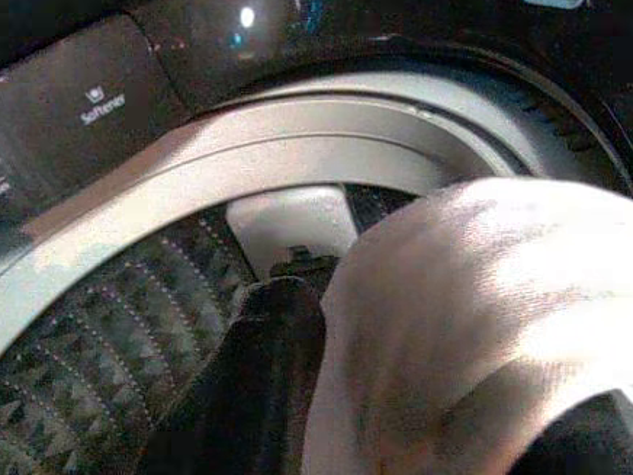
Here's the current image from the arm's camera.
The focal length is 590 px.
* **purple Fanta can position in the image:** not in view
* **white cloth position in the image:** <523, 318>
